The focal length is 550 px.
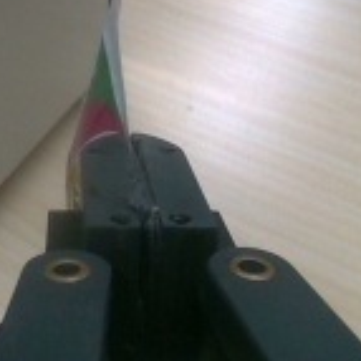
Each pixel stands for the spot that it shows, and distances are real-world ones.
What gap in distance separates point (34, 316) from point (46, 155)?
225 mm

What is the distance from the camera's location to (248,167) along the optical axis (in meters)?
0.308

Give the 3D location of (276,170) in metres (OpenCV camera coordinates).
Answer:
(0.050, -0.006, 0.311)

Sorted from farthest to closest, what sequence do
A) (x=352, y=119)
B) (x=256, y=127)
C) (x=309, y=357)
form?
1. (x=352, y=119)
2. (x=256, y=127)
3. (x=309, y=357)

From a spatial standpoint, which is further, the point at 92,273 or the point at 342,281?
the point at 342,281

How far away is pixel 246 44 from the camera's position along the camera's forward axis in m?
0.394

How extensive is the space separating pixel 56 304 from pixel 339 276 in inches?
8.88

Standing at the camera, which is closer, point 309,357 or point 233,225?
point 309,357

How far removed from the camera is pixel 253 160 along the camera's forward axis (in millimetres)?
313

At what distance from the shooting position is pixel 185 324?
0.085 m

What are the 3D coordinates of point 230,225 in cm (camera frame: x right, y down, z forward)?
(2.3, 2.2, 27.7)

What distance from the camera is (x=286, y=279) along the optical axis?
76mm

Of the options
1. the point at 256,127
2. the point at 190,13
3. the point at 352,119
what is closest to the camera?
the point at 256,127

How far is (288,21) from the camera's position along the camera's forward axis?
42.9 cm

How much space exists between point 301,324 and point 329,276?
212 mm

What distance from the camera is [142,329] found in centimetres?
8.4

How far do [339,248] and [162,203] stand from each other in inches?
8.30

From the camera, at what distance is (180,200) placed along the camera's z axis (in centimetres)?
9.2

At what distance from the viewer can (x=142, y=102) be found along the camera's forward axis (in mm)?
327

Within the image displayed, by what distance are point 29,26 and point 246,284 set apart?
153 millimetres

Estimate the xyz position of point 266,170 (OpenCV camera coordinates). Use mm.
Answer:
(44, -6, 309)

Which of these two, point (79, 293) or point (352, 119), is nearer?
point (79, 293)

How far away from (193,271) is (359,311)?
0.196 meters
